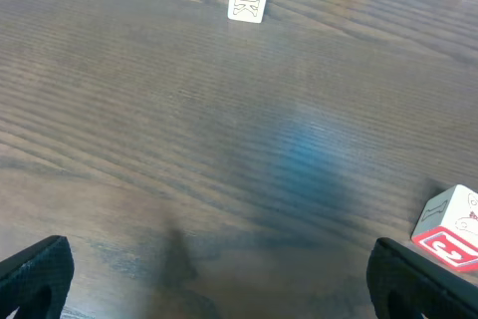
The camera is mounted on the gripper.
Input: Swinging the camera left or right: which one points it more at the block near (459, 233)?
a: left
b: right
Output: b
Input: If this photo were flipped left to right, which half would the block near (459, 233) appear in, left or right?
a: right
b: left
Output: b
